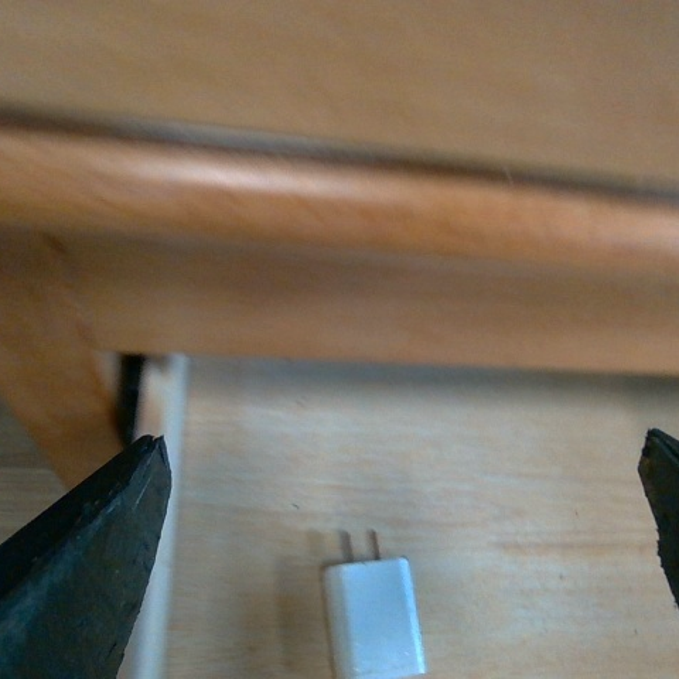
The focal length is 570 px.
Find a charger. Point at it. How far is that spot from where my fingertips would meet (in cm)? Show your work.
Where the fingertips would meet: pixel (399, 450), depth: about 10.2 cm
Charger: pixel (374, 617), depth: about 25.0 cm
Ahead = object depth - fingertip depth = 25.0 - 10.2 = 14.8 cm
Right of the fingertips: about 0.4 cm
Down from the fingertips: about 10.2 cm
Distance = sqrt(ahead^2 + right^2 + down^2) = sqrt(14.8^2 + 0.4^2 + 10.2^2) = 18.0 cm
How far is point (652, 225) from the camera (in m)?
0.13
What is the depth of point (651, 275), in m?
0.14
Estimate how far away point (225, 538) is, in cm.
27.0
